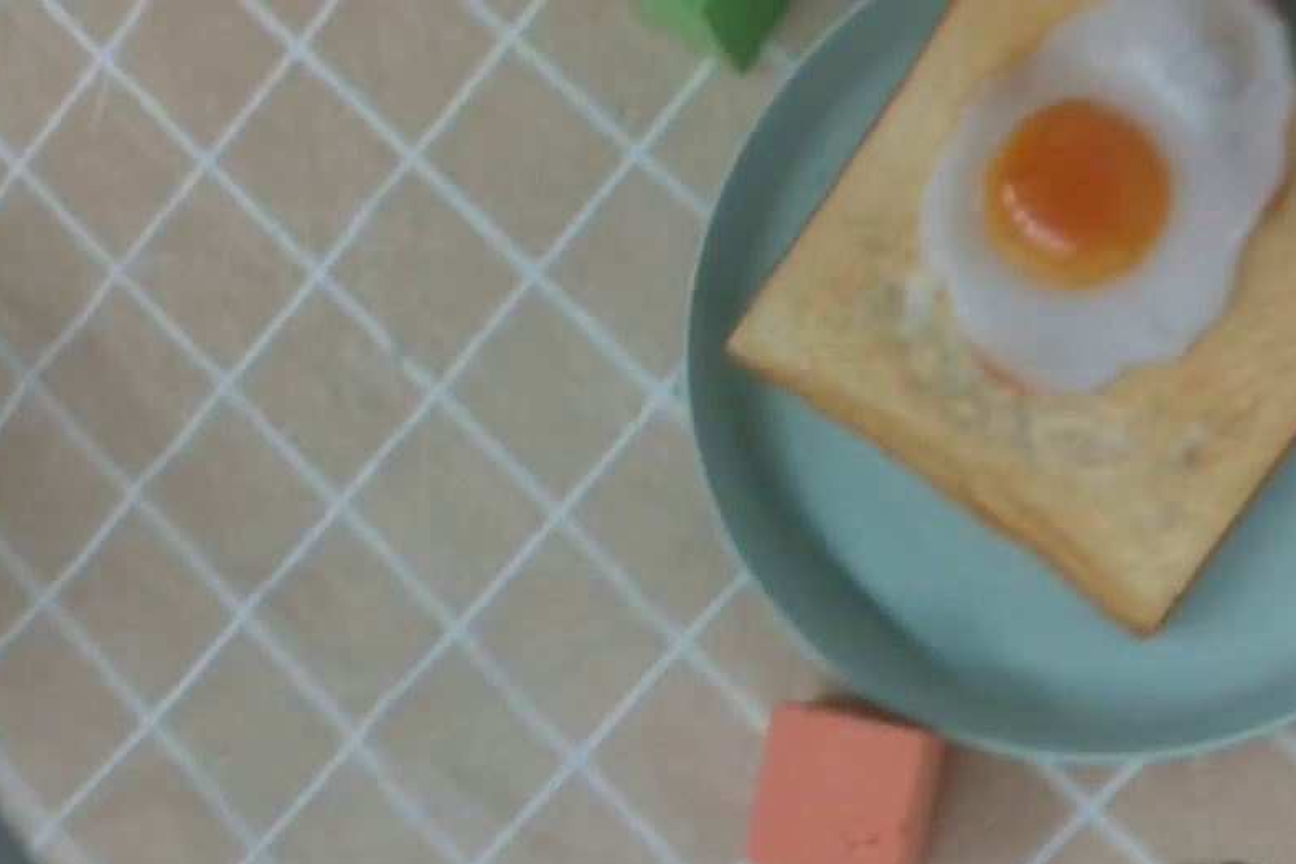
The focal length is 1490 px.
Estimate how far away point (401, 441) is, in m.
0.40
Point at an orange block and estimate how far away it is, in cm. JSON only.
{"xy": [845, 802], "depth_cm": 32.2}
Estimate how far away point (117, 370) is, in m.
0.42
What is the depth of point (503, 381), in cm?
38.9
